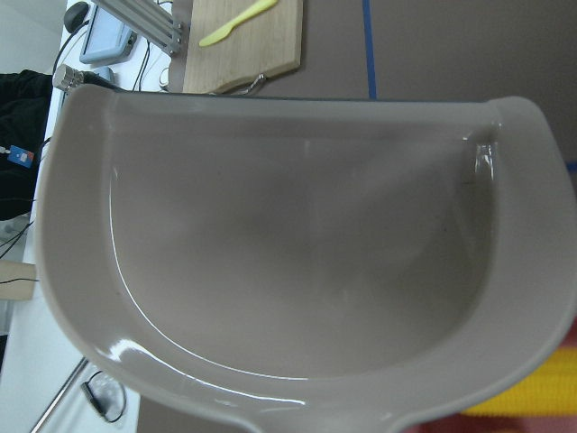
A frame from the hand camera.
If I'm looking through this camera, how far away is the point at (524, 29)?
Answer: ~493mm
Looking at this photo, is the point at (315, 13) or the point at (215, 14) farther from where the picture was taken?
Answer: The point at (215, 14)
the point at (306, 67) further than 2000mm from cam
Answer: No
Compute the depth of the point at (334, 50) in camera coordinates.
Answer: ~620mm
dist the point at (252, 45) to the point at (315, 13)?
Answer: ~111mm
